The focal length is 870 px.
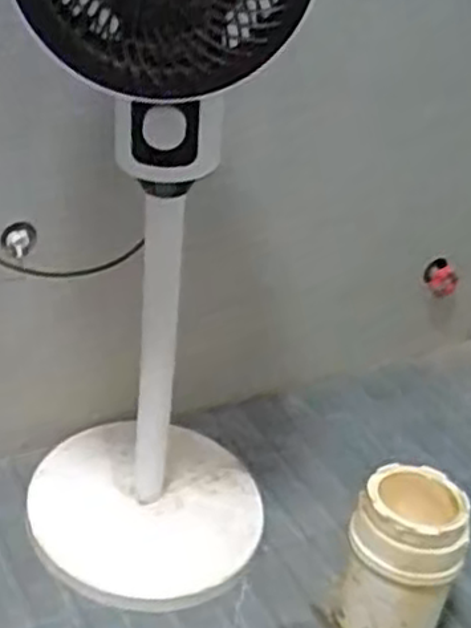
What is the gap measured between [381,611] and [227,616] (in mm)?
160

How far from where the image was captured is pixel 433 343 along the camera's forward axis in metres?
1.35

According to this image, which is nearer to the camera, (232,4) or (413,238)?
(232,4)

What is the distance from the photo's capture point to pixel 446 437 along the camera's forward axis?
1251 millimetres

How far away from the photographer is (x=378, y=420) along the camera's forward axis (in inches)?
49.31

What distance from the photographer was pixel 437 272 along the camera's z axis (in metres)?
1.32

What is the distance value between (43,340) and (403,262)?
55.4cm

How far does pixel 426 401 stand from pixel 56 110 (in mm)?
709

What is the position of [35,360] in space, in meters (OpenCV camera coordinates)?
(-0.242, 0.056, 1.026)

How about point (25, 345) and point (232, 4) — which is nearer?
point (232, 4)

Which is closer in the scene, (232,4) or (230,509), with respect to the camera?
(232,4)

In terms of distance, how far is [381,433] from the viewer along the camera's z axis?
4.045 ft

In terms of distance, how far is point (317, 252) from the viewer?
1199 mm

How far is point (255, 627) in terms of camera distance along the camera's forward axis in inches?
36.70

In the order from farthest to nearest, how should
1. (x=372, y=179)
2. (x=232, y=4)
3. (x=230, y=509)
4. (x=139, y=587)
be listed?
1. (x=372, y=179)
2. (x=230, y=509)
3. (x=139, y=587)
4. (x=232, y=4)

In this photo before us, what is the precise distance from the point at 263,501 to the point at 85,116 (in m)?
0.51

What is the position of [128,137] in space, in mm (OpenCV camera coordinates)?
(-92, -151, 734)

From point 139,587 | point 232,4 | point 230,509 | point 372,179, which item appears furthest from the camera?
point 372,179

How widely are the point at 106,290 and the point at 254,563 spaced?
13.83 inches

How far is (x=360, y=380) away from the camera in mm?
1305

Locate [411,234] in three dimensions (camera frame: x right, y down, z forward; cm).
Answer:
(25.0, -11.5, 127.8)

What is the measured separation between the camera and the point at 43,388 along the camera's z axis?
3.472 feet

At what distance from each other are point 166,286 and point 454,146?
0.51m
